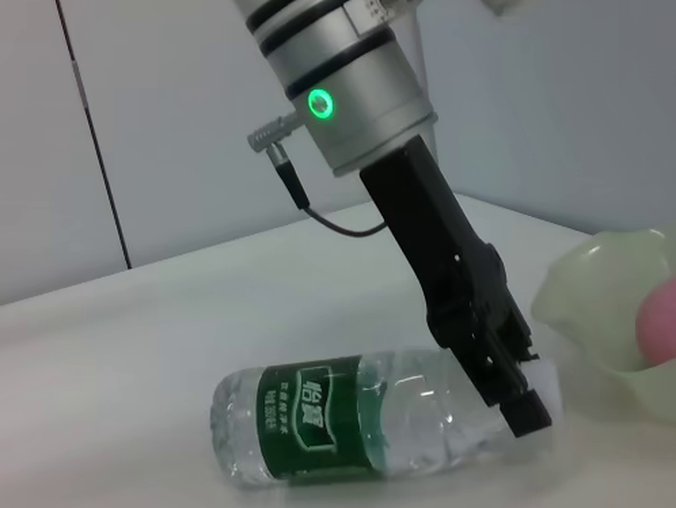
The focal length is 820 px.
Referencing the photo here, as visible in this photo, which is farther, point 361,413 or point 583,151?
point 583,151

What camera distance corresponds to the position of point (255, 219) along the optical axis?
2.954 ft

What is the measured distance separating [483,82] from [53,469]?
53.9cm

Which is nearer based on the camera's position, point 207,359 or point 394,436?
point 394,436

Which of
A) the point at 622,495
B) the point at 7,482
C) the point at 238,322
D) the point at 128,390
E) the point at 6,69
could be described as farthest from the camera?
the point at 6,69

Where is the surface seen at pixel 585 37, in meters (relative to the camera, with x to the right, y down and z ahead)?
(0.202, -0.177, 0.672)

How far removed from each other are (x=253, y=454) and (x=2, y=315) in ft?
1.43

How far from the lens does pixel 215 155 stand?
33.96 inches

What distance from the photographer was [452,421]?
420 millimetres

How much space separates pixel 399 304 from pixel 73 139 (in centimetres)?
37.5

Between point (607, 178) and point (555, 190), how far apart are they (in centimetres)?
7.1

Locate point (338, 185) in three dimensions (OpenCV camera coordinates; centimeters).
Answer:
(0.1, -7.7, 92.4)

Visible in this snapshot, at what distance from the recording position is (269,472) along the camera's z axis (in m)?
0.43

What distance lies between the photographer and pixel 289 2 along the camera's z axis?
1.113 feet

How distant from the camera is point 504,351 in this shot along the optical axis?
369mm

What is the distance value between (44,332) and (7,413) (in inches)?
5.79

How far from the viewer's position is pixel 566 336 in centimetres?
44.4

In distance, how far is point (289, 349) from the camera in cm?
60.2

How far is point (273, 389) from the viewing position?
42.4cm

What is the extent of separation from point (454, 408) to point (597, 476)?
76 millimetres

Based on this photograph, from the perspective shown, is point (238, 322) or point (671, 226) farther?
point (238, 322)

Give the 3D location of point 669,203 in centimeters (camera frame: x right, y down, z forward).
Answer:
(26.0, -4.0, 64.6)

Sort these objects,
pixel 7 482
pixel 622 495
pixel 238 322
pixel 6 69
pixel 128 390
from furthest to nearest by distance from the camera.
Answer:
pixel 6 69
pixel 238 322
pixel 128 390
pixel 7 482
pixel 622 495
